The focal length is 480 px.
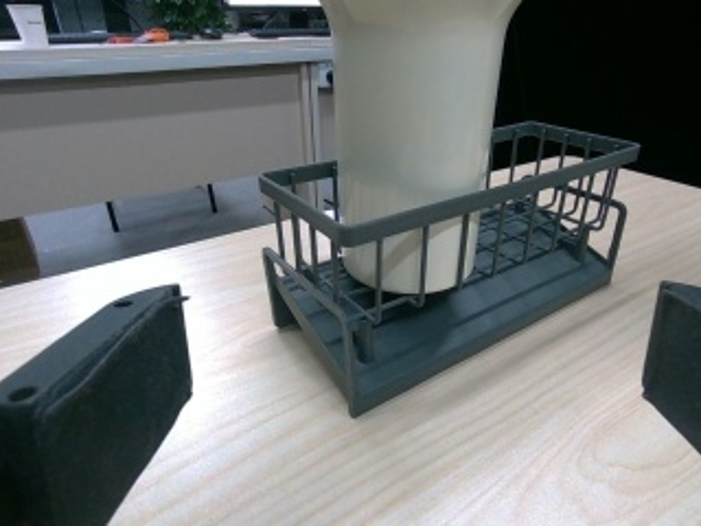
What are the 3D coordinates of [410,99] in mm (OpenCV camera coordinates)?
(27, -71, 207)

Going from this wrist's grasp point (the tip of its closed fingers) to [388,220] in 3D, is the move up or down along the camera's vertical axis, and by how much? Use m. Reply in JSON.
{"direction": "up", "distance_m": 0.026}

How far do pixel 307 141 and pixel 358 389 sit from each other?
1498 mm

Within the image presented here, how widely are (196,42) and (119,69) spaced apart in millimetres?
244

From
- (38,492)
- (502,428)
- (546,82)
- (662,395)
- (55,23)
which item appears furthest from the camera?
(55,23)

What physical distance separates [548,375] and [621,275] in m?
0.154

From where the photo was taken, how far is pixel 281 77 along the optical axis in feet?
4.984

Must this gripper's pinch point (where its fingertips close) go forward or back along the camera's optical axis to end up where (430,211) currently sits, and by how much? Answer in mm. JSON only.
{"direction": "forward", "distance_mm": 106}

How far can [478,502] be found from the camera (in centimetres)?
20.0

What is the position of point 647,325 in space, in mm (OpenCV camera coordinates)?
(200, 42, 307)

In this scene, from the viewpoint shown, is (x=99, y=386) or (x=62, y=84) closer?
(x=99, y=386)

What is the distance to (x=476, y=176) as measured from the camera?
238 mm

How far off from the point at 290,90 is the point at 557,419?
1.491 meters

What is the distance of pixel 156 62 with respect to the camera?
4.263 feet

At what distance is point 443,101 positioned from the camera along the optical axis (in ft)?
0.681

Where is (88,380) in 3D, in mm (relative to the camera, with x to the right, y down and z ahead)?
(-34, 15, 63)

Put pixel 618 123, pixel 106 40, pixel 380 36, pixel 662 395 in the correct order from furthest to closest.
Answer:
pixel 106 40
pixel 618 123
pixel 380 36
pixel 662 395

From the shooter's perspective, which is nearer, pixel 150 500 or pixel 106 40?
pixel 150 500

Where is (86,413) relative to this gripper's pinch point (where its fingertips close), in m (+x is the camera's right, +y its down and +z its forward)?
(-0.050, 0.012, -0.050)

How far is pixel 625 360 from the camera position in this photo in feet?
0.910

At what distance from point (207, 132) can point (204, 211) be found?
78.1 centimetres

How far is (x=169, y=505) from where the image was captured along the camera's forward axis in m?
0.206

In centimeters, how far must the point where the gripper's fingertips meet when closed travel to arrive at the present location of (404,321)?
16.9

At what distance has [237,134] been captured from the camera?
1.529 meters

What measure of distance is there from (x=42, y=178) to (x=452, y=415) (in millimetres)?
1429

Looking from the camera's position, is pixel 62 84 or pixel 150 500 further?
pixel 62 84

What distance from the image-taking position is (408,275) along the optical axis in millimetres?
249
